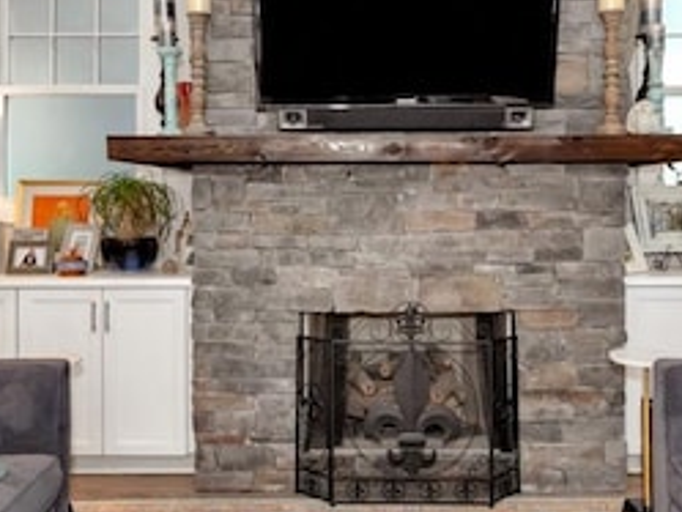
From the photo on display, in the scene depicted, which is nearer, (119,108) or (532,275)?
(532,275)

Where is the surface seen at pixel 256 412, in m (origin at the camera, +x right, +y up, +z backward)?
(-0.35, -0.63, -3.91)

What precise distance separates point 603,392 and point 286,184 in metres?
1.54

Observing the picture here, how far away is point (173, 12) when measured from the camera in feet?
13.8

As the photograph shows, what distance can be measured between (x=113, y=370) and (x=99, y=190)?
2.61 ft

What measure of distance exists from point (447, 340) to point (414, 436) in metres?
0.42

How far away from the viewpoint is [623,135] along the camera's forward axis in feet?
11.9

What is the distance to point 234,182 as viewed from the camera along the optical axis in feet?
12.8

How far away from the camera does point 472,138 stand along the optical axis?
143 inches

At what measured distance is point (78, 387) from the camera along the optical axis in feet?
13.1

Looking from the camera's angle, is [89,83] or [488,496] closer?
[488,496]

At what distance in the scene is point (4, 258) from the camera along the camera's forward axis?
4.39 metres

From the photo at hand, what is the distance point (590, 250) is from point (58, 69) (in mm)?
2623

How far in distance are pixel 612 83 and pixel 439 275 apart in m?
1.01

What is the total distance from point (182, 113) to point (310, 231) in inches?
27.9

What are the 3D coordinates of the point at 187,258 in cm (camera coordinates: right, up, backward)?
(-67, -1, -420)

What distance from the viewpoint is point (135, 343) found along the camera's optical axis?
3.99 m

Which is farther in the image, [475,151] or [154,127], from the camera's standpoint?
[154,127]

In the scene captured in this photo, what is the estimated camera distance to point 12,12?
4591 mm

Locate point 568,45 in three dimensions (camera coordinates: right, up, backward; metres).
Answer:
(0.92, 0.86, -3.88)

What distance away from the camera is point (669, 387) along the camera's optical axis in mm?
2800
